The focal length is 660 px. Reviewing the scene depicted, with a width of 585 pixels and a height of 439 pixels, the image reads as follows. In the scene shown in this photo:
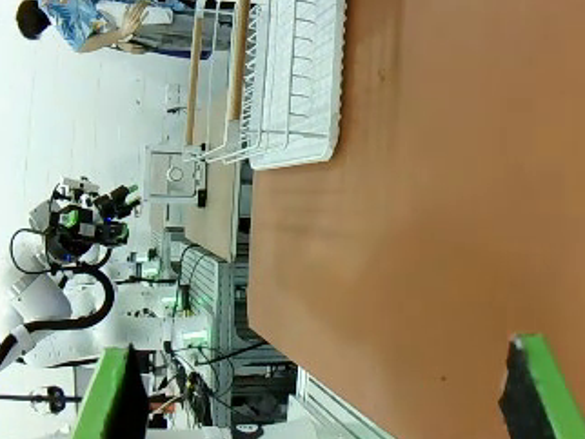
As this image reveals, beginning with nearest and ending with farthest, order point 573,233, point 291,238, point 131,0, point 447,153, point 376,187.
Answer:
point 573,233, point 447,153, point 376,187, point 291,238, point 131,0

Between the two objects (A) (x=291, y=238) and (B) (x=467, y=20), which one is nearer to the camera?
(B) (x=467, y=20)

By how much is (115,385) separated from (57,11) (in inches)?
101.02

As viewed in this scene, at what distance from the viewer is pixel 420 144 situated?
0.61 meters

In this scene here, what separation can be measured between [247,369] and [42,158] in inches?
124.18

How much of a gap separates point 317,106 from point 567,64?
500mm

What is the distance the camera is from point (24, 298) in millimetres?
1179

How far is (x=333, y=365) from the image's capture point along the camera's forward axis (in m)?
0.79

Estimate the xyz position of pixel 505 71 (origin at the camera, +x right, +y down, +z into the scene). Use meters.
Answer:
(0.164, -0.114, 0.483)

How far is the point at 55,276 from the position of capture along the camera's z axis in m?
1.23

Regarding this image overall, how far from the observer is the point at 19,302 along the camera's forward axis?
3.871ft

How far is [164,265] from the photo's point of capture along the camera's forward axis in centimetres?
413.8

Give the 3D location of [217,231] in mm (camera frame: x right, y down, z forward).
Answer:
(-265, 42, 2304)

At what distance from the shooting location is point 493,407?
18.62 inches

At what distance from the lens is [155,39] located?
3891 mm

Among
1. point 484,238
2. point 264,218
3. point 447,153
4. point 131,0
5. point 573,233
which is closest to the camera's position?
point 573,233

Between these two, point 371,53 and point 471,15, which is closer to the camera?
point 471,15

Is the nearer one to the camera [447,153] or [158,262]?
[447,153]

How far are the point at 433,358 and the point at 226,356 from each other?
1.58 metres

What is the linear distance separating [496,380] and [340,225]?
0.36 m

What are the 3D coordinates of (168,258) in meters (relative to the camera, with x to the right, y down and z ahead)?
(-0.794, 0.250, 4.155)

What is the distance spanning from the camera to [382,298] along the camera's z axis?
0.68m

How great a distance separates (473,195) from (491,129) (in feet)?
0.18
